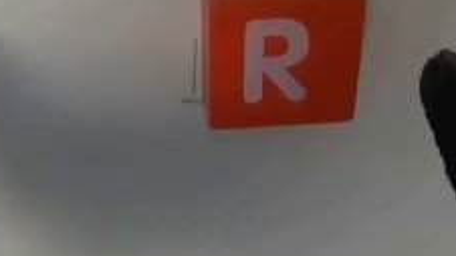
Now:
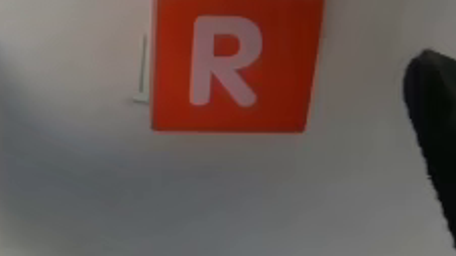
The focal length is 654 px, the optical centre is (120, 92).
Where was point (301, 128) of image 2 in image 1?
[350, 117]
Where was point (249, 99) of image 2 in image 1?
[299, 94]
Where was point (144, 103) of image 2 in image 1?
[196, 102]
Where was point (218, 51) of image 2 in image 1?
[268, 52]
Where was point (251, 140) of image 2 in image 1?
[299, 129]
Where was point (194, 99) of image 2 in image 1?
[248, 98]
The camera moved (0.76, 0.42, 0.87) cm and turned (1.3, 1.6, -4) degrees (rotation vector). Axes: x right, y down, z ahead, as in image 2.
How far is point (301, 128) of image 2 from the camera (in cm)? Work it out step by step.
In image 1: (350, 117)
Lens distortion: small
Without the rotation = (350, 117) rotated by (-1.3, -1.6, 4) degrees = (327, 147)
Parallax in x = 327 - 301 = 26 px
Pixels from centre = 327 - 120 = 207 px
Depth = (focal length * move right - pixels from centre * move ahead) / parallax = (654 * 0.76 - 207 * 0.87) / 26 = (497.04 - 180.09) / 26 = 316.95 / 26 = 12.2 cm
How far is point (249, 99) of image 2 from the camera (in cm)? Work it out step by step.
In image 1: (299, 94)
Lens distortion: small
Without the rotation = (299, 94) rotated by (-1.3, -1.6, 4) degrees = (279, 121)
Parallax in x = 279 - 249 = 30 px
Pixels from centre = 279 - 120 = 159 px
Depth = (focal length * move right - pixels from centre * move ahead) / parallax = (654 * 0.76 - 159 * 0.87) / 30 = (497.04 - 138.33) / 30 = 358.71 / 30 = 12.0 cm
